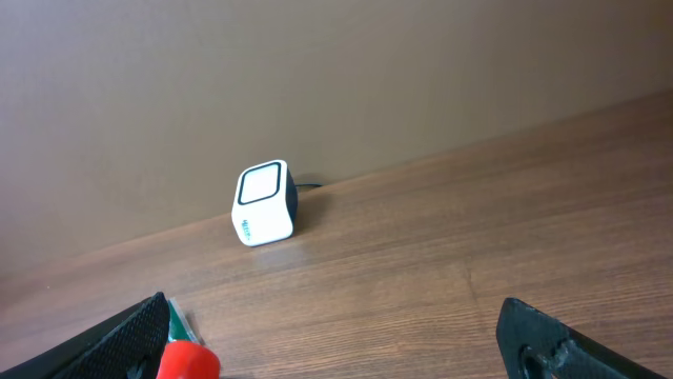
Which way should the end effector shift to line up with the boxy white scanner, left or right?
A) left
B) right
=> A
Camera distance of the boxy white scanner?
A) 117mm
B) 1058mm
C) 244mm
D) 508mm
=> D
